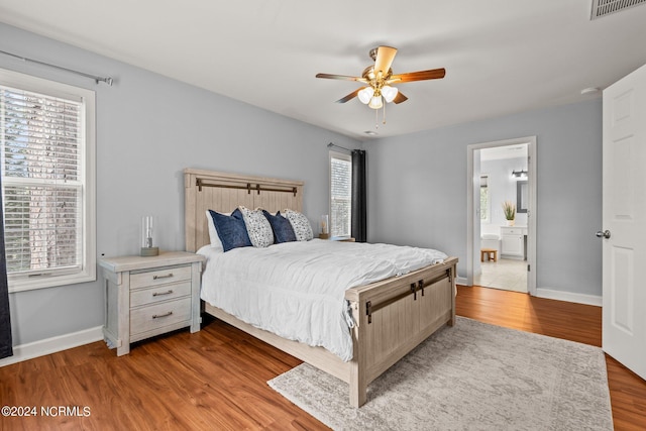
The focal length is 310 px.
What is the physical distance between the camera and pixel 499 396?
1.93m

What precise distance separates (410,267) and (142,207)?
260 centimetres

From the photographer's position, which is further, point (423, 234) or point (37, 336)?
point (423, 234)

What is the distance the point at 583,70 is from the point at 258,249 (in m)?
3.67

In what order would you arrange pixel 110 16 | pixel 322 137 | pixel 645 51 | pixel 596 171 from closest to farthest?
pixel 110 16 → pixel 645 51 → pixel 596 171 → pixel 322 137

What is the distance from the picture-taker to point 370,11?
2154 mm

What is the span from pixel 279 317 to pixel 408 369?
1.01m

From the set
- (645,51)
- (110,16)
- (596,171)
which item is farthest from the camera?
(596,171)

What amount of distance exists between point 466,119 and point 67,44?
484cm

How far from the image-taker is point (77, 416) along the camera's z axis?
1.74m

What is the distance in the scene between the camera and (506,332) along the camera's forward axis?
2.95 meters

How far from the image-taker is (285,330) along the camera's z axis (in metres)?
2.17

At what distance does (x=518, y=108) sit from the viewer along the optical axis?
13.8ft

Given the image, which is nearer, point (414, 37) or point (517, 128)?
point (414, 37)

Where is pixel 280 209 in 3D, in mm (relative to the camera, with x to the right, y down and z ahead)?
(-610, -86, 4383)

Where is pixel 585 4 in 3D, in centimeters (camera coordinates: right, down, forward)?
(177, -142, 208)

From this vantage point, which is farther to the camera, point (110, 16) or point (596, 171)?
point (596, 171)

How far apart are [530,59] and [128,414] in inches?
161

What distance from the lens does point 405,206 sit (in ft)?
18.4

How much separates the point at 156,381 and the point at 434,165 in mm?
4772

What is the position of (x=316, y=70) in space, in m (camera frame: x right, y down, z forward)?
(-0.06, -1.44, 3.05)

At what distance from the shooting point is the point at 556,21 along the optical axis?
7.43 ft

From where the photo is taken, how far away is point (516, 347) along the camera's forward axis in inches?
103
